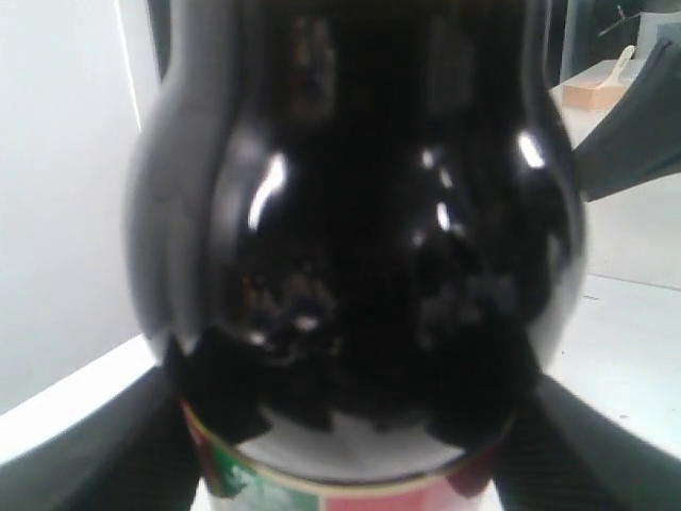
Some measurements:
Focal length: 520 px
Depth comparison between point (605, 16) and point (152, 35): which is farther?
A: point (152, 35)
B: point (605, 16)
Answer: B
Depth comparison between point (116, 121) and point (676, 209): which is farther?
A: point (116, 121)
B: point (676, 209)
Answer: A
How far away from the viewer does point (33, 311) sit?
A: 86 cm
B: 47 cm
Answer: A
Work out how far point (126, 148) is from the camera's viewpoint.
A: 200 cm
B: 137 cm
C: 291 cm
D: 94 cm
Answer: D
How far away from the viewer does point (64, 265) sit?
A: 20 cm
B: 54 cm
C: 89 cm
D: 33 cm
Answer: C
